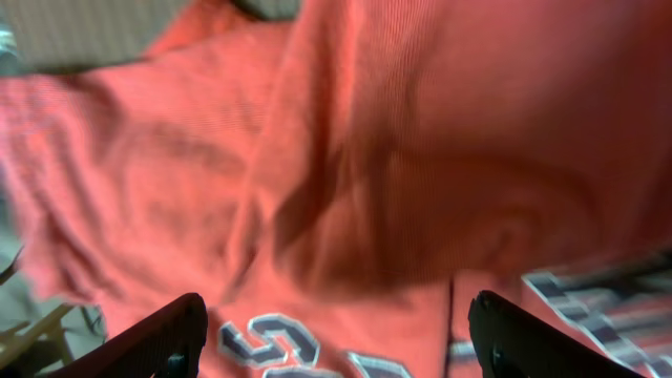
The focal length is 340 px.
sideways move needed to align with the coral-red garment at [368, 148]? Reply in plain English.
Roughly 0.9 cm to the right.
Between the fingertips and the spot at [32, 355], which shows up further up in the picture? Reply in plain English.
The fingertips are further up in the picture.
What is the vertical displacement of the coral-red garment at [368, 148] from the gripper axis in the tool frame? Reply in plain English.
Estimate: 4.0 cm up.
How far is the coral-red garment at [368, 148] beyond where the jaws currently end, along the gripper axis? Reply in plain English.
Looks like 2.0 cm.
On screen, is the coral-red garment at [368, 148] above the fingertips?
Yes.
